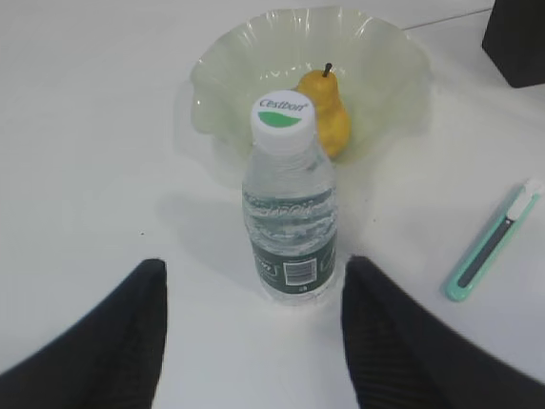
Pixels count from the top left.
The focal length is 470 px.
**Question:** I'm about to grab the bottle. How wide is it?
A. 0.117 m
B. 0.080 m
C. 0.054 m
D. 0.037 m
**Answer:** C. 0.054 m

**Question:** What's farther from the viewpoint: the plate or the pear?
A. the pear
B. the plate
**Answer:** B. the plate

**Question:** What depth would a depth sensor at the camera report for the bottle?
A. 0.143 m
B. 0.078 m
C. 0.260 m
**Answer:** C. 0.260 m

